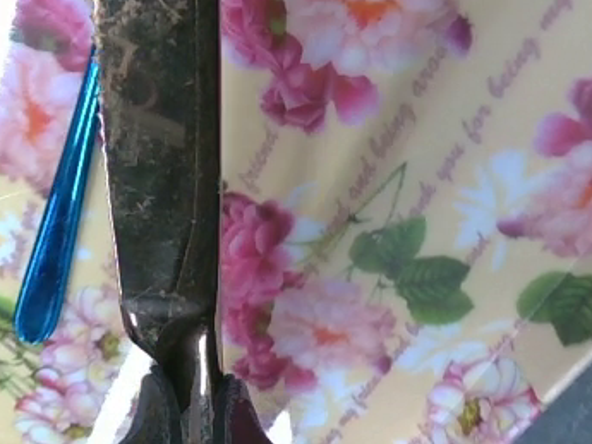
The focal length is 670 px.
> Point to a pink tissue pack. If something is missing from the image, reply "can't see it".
can't see it
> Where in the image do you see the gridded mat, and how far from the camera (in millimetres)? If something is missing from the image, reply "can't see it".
can't see it
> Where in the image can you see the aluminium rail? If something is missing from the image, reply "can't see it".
can't see it
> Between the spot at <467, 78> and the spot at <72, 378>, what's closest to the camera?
the spot at <467, 78>
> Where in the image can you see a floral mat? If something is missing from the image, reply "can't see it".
<402, 143>
